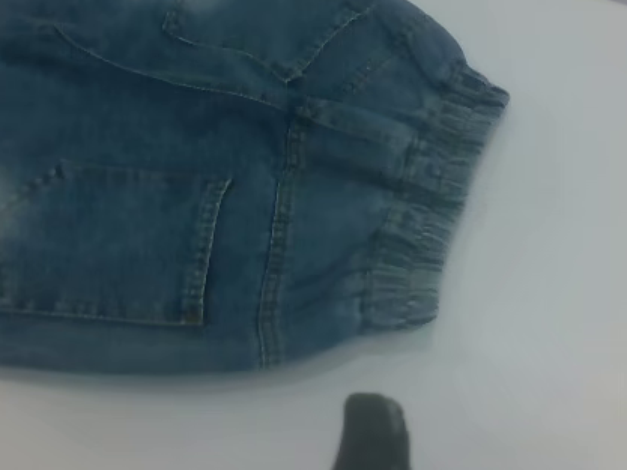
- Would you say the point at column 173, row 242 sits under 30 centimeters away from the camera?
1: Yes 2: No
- 2
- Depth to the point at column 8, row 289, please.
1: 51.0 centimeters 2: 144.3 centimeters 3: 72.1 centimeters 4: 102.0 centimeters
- 1
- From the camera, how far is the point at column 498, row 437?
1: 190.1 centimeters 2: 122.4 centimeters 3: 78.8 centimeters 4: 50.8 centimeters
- 4
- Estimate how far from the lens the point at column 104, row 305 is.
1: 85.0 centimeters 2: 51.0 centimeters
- 2
